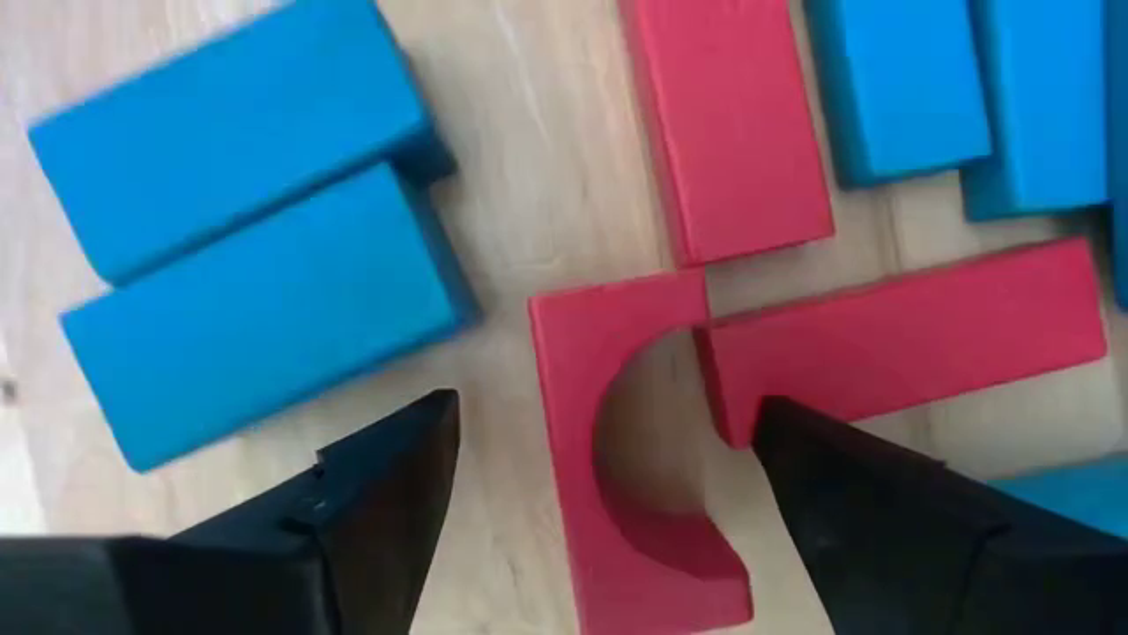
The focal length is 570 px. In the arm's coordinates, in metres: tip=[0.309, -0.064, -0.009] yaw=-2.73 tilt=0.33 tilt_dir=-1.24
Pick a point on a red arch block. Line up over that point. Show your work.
Red arch block: pixel (571, 424)
Spot straight below the gripper: (619, 419)
Gap right in the image ≈ -0.010 m
Gap up in the image ≈ 0.004 m
Image right, in the arm's axes = (cos(yaw), sin(yaw)) = (cos(-2.73), sin(-2.73)) = (-0.916, -0.400)
Image up, in the arm's axes = (-sin(yaw), cos(yaw)) = (0.400, -0.916)
Move = gap right * image right + gap up * image up = -0.010 * (-0.916, -0.400) + 0.004 * (0.400, -0.916) = (0.011, 0.000) m
Goal = tip + move = (0.309, -0.064) + (0.011, 0.000) = (0.320, -0.064) m
Length of the move = sqrt(0.011^2 + 0.000^2) = 0.011 m
Lined up before moving (within 0.02 m)? 0.011 < 0.02, so yes
